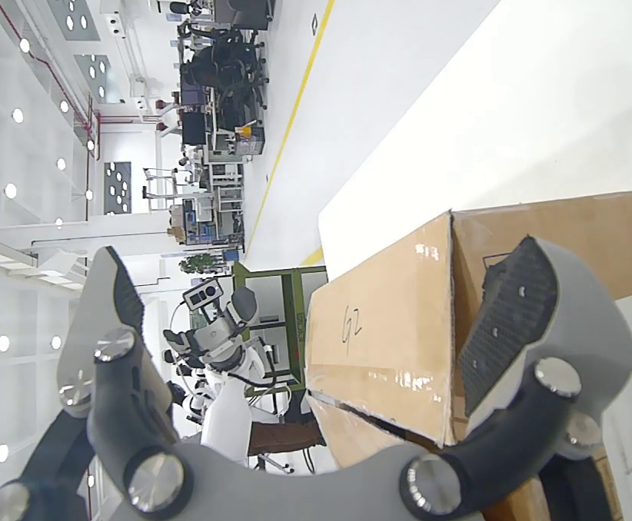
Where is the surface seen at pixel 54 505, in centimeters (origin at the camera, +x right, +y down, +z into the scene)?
(-4.9, 4.6, 6.7)

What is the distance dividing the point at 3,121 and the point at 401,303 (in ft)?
21.043

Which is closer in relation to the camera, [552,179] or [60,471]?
[60,471]

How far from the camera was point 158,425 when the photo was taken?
7.4cm

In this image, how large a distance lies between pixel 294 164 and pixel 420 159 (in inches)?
114.22

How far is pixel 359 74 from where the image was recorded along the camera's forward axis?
6.678 feet

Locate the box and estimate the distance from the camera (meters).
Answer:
[577, 236], 0.213 meters

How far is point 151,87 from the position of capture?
6060 millimetres

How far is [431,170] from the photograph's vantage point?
0.485 m

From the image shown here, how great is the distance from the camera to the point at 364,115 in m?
2.018

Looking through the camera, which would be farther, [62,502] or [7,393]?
[7,393]

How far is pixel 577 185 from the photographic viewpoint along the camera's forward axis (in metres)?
0.291

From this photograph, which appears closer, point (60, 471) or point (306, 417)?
point (60, 471)

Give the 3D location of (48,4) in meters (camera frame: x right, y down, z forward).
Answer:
(-3.981, -3.775, 4.859)

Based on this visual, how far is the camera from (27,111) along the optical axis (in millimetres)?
5009

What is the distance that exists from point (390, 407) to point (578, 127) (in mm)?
264

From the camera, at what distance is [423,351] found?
0.686ft

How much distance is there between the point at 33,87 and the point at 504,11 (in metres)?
6.851
